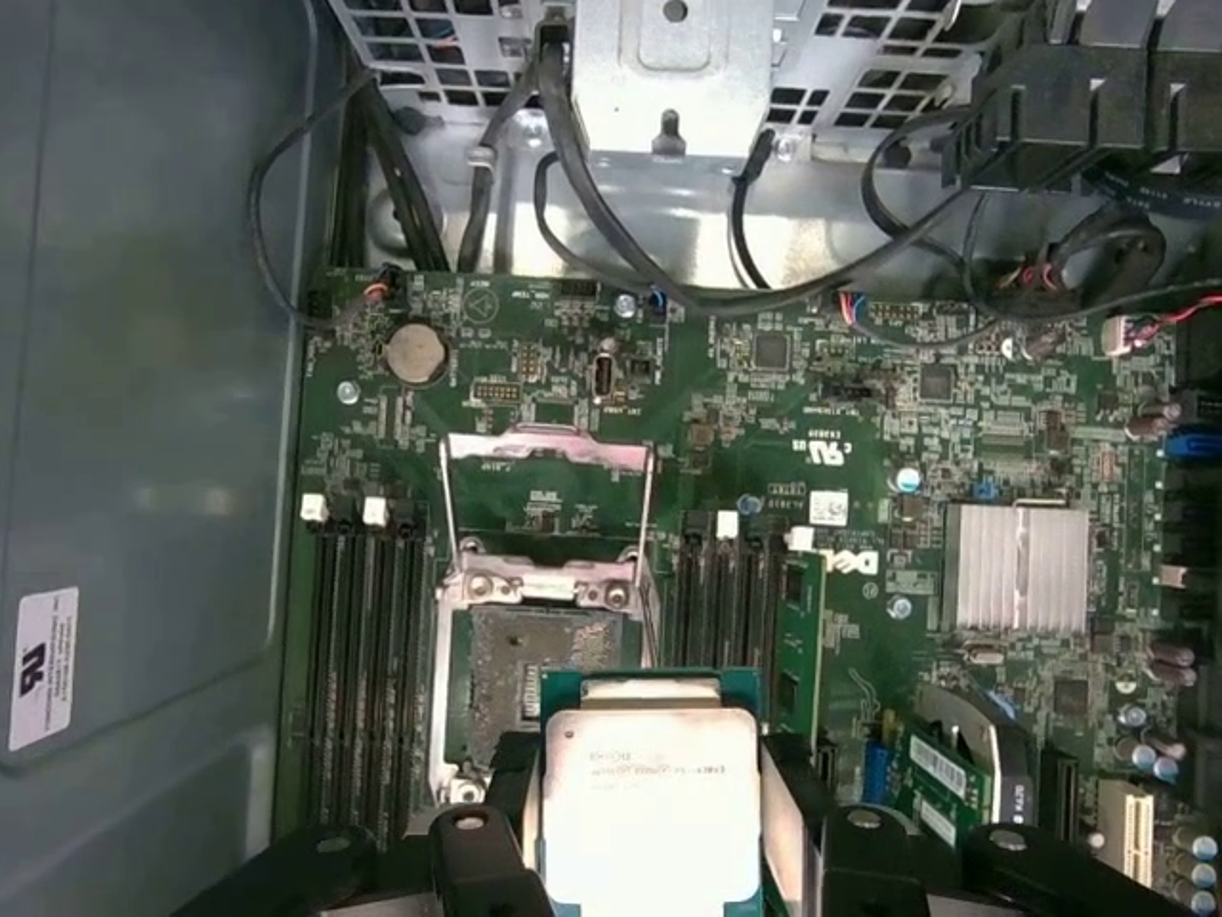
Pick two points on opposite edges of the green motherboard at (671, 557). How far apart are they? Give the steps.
Physical size ≈ 29.9 cm
Opposite edges: (291, 557), (1156, 557)
Size in the image = 1156 − 291 = 865 px
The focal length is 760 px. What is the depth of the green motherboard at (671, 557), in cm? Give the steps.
Depth = focal length × physical size ÷ size in the image = 760 × 29.9 ÷ 865 = 26.3 cm
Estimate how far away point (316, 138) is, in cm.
26.1
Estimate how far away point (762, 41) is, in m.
0.184
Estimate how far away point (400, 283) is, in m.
0.253
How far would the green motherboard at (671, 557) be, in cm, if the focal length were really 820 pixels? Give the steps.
Depth = focal length × physical size ÷ size in the image = 820 × 29.9 ÷ 865 = 28.3 cm
